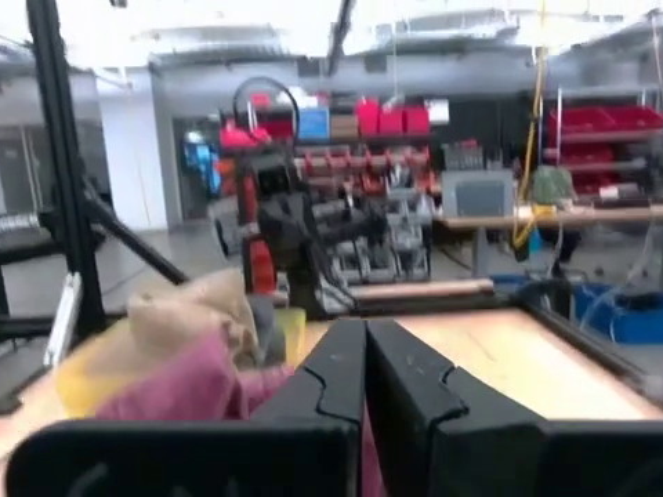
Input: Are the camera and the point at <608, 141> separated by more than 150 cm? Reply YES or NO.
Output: YES
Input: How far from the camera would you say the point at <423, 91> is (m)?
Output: around 4.469 m
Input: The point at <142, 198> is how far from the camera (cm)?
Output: around 461.2 cm
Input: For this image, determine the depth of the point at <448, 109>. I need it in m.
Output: around 3.826 m
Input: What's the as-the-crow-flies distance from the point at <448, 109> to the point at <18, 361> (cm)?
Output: around 362.0 cm
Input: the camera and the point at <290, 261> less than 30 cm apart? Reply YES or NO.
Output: NO
